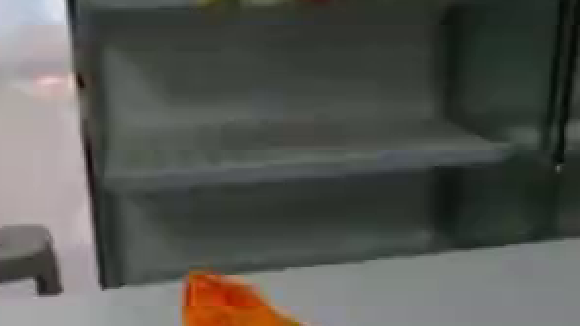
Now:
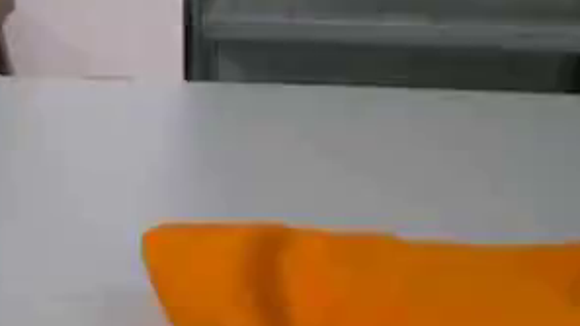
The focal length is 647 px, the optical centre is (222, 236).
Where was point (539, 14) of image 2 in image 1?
[401, 135]
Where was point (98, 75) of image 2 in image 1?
[6, 221]
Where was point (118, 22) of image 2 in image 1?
[20, 170]
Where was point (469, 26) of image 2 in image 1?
[344, 155]
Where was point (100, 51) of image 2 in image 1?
[5, 199]
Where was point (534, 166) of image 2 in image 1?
out of view
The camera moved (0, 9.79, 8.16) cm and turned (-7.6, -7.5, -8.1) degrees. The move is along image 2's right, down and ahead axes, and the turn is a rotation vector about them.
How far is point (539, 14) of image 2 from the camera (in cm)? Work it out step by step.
In image 1: (401, 135)
Lens distortion: small
Corrected for the turn = (401, 135) rotated by (7.6, 7.5, 8.1) degrees = (523, 73)
Disparity in y = 73 − 14 = 59 px
Pixels from centre = 73 − 236 = -163 px
Depth = (focal length × move down − pixels from centre × move ahead) ÷ disparity = (647 × 9.79 − (-163) × 8.16) ÷ 59 = (6334.13 − (-1330.08)) ÷ 59 = 7664.21 ÷ 59 = 129.9 cm
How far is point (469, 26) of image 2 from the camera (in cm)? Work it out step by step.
In image 1: (344, 155)
Lens distortion: small
Corrected for the turn = (344, 155) rotated by (7.6, 7.5, 8.1) degrees = (456, 87)
Disparity in y = 87 − 26 = 61 px
Pixels from centre = 87 − 236 = -149 px
Depth = (focal length × move down − pixels from centre × move ahead) ÷ disparity = (647 × 9.79 − (-149) × 8.16) ÷ 61 = (6334.13 − (-1215.84)) ÷ 61 = 7549.97 ÷ 61 = 123.8 cm
